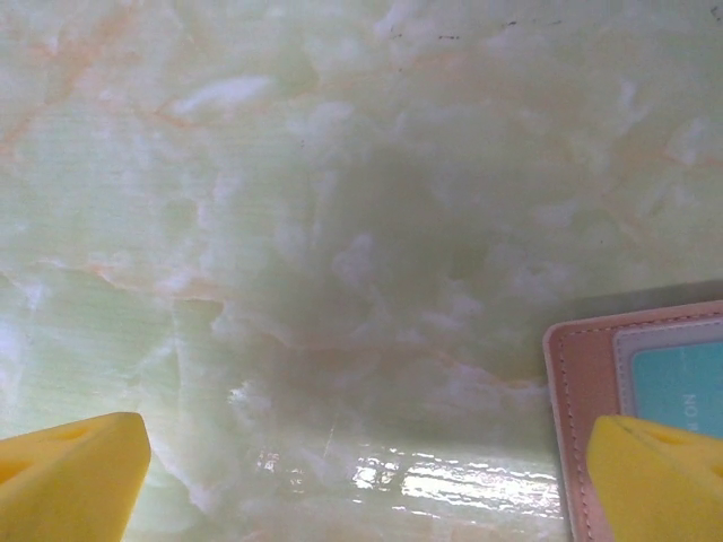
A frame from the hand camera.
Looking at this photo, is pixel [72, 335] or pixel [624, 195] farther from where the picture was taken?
pixel [72, 335]
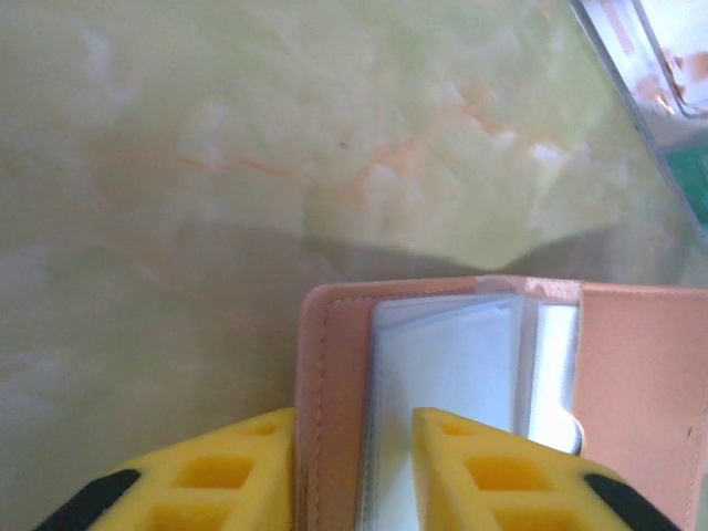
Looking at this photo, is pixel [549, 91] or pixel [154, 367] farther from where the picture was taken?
pixel [549, 91]
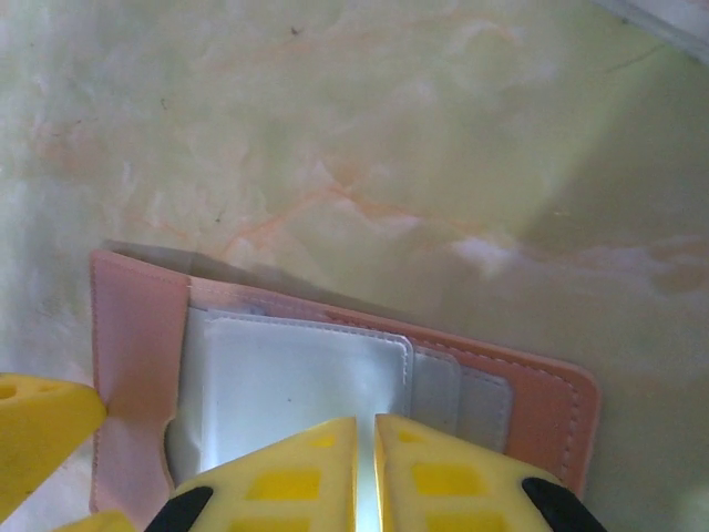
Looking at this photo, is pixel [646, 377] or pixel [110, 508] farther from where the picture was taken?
pixel [110, 508]
